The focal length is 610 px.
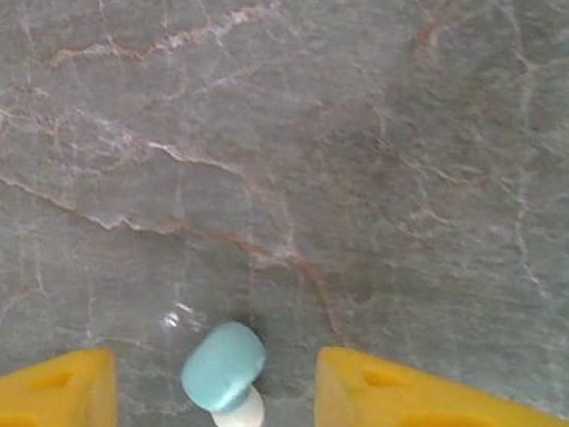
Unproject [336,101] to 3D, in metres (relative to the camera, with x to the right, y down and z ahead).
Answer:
(0.011, -0.023, 0.126)

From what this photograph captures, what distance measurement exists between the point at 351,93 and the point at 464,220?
3.4 centimetres

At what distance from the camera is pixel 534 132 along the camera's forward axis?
0.12m

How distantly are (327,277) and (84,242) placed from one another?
64 millimetres

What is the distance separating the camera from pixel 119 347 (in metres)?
0.16

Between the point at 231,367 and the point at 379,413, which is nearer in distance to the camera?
the point at 379,413

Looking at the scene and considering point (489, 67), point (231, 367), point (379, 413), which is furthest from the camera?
point (231, 367)

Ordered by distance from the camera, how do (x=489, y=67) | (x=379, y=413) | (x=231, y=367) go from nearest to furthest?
(x=379, y=413)
(x=489, y=67)
(x=231, y=367)

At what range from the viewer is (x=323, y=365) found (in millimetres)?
90

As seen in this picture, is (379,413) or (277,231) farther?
(277,231)

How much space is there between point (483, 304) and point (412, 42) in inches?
2.15

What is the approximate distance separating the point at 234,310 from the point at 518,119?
75mm

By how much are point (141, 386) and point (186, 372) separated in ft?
0.08

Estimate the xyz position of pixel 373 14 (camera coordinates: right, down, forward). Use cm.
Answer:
(1.8, -4.0, 12.0)

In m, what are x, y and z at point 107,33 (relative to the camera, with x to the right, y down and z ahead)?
(-0.042, -0.043, 0.136)

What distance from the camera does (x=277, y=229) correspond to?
0.14 m

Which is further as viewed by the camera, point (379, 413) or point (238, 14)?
point (238, 14)

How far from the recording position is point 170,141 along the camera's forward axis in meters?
0.14

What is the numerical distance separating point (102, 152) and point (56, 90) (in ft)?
0.07

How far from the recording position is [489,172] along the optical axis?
12.2cm

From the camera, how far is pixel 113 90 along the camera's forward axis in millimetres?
140

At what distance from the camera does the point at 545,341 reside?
129 mm

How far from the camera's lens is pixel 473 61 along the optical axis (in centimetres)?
11.7
